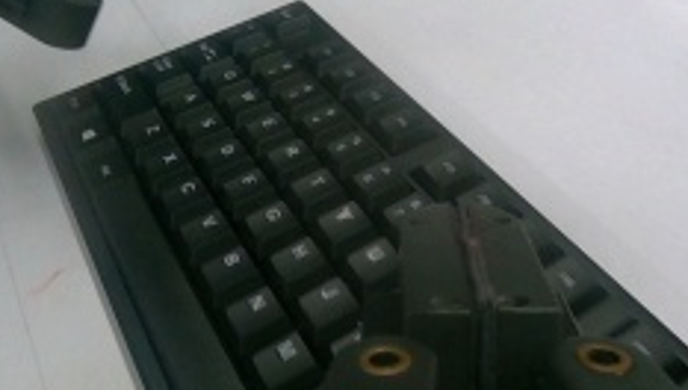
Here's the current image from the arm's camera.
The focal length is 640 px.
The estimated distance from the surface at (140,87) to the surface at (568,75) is 0.183 m.
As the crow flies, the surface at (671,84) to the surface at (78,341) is 0.254 m.
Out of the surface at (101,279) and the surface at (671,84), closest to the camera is the surface at (101,279).
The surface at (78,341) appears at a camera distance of 0.208 m.
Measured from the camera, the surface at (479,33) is 0.308 m away.
